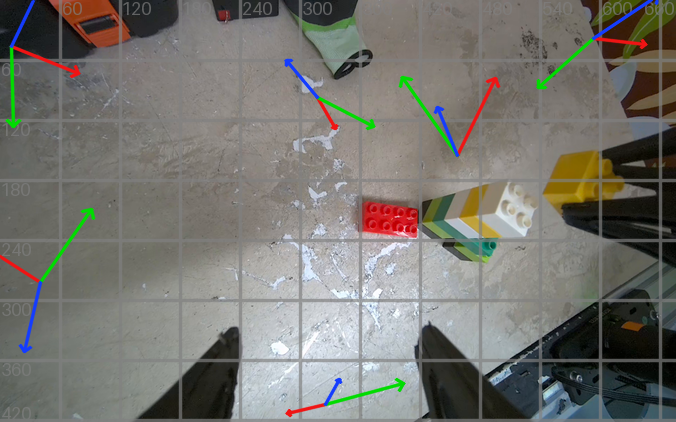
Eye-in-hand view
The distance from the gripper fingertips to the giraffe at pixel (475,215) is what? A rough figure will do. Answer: 6 inches
